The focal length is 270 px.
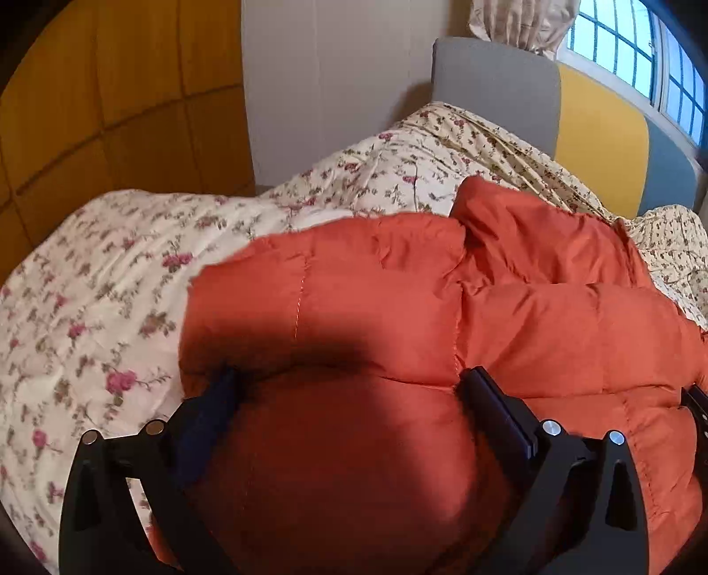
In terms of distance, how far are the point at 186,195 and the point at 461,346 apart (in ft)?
1.181

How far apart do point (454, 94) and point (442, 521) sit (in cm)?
83.0

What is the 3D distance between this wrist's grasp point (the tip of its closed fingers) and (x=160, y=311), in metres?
0.141

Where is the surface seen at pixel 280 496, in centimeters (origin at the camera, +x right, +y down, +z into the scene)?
(-2.3, 6.1, 6.5)

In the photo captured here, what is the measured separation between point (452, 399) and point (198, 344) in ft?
0.350

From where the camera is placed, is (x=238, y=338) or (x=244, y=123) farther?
(x=244, y=123)

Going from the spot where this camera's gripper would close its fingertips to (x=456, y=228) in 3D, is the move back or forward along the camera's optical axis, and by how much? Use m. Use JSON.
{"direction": "forward", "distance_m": 0.041}

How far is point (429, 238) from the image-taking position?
159mm

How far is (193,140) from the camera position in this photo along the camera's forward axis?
87.2cm

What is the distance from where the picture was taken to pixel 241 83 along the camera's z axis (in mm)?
954

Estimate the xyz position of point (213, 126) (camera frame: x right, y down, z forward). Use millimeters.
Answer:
(-641, -768, 937)

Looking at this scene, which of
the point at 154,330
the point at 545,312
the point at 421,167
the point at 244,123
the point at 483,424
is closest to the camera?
the point at 483,424

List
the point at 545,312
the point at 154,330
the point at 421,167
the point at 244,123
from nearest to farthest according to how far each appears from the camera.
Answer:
the point at 545,312 < the point at 154,330 < the point at 421,167 < the point at 244,123

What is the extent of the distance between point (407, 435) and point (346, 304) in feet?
0.174

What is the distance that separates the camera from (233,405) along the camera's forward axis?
9.3cm

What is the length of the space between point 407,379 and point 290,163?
1.415 m

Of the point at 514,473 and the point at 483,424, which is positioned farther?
the point at 483,424

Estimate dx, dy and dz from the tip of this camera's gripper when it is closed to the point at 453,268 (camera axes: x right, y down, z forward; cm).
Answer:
(5.6, -5.0, 1.6)

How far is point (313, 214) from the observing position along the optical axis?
0.774 feet

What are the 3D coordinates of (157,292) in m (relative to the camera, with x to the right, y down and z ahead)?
(-0.151, -0.002, 0.169)

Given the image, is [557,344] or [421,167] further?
[421,167]

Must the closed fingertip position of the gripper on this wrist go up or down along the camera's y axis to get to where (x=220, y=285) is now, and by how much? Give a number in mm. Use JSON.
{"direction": "up", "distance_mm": 39}

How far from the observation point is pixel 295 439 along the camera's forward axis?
81 mm

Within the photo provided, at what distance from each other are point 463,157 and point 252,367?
715 mm

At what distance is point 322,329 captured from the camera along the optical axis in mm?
100

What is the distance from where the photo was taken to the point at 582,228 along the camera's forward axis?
0.500 feet

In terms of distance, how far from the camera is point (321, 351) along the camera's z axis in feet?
0.327
